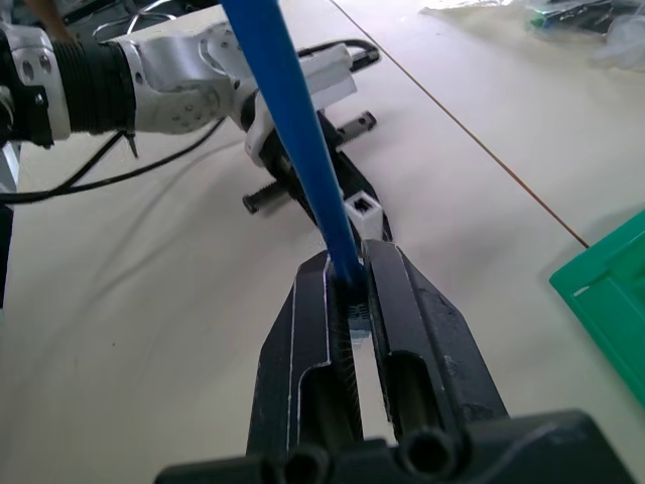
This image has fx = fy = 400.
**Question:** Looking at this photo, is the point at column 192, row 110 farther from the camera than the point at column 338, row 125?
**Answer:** No

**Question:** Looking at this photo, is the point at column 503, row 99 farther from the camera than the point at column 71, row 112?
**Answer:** Yes

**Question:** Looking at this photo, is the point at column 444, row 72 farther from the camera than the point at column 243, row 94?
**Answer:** Yes

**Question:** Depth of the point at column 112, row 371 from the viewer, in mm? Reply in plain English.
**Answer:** Looks like 269 mm.

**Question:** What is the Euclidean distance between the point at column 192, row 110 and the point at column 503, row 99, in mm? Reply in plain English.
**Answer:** I'd say 271 mm.

